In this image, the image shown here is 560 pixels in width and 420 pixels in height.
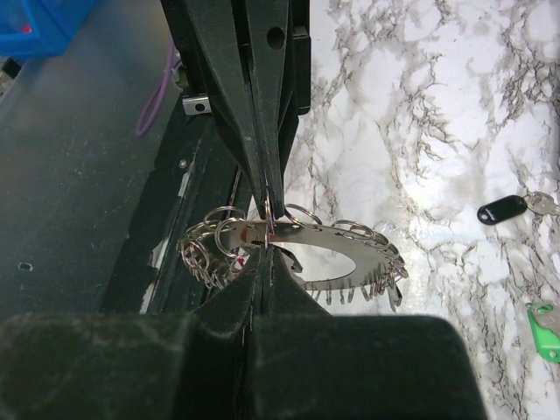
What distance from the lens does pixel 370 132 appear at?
1.401ft

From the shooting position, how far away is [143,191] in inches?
18.09

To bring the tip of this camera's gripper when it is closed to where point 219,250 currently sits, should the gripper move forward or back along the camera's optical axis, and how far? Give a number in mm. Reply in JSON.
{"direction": "forward", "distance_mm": 53}

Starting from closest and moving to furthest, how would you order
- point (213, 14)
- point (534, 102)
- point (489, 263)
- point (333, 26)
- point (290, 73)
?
point (213, 14) → point (290, 73) → point (489, 263) → point (534, 102) → point (333, 26)

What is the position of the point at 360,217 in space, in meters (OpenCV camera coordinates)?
(0.086, 0.006, 0.380)

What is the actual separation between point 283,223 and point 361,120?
0.310m

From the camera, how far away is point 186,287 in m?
0.386

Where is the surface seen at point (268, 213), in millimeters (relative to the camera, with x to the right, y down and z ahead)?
(-7, 1, 166)

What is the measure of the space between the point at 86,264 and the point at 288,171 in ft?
0.912

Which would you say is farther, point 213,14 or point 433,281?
point 433,281

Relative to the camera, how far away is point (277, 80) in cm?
15.7

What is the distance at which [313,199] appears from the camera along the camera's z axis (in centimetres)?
40.2

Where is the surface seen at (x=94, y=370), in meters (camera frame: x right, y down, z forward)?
(-0.017, 0.015, 0.031)

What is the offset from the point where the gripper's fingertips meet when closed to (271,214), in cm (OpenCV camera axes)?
(0.1, -1.8, 2.0)

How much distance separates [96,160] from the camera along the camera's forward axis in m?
0.505

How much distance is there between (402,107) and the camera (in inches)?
17.12

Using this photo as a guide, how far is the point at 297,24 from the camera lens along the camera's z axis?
0.613 feet

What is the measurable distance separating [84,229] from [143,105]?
0.214m

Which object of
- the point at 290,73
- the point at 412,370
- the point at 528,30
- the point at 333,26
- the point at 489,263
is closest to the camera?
the point at 412,370

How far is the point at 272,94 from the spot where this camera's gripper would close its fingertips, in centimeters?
7.4

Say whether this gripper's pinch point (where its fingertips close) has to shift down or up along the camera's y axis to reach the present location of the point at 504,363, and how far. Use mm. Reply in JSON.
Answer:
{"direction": "down", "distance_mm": 110}

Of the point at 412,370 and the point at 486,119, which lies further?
the point at 486,119

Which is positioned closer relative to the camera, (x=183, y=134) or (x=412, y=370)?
(x=412, y=370)

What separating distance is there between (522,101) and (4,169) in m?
0.744

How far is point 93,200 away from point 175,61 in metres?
0.267

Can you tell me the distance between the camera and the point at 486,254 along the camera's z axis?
13.14 inches

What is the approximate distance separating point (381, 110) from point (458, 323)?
0.874 ft
